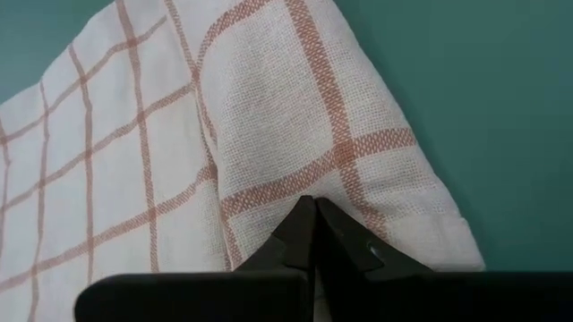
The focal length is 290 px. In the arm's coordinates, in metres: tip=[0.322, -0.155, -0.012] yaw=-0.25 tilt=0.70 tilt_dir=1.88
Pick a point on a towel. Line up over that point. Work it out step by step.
Towel: pixel (295, 170)
Going straight down, the gripper lands at: (324, 214)
Gap right in the picture ≈ -0.005 m
Gap up in the picture ≈ 0.016 m
Picture right, in the arm's axes = (cos(yaw), sin(yaw)) = (cos(-0.25), sin(-0.25)) = (0.969, -0.247)
Picture up, in the arm's axes = (-sin(yaw), cos(yaw)) = (0.247, 0.969)
Move = gap right × picture right + gap up × picture up = -0.005 × (0.969, -0.247) + 0.016 × (0.247, 0.969) = (-0.001, 0.017) m
New position = tip + move = (0.322, -0.155) + (-0.001, 0.017) = (0.321, -0.138) m
Length of the move = √((-0.001)² + 0.017²) = 0.017 m
Lined up before moving (within 0.02 m)? 0.017 < 0.02, so yes
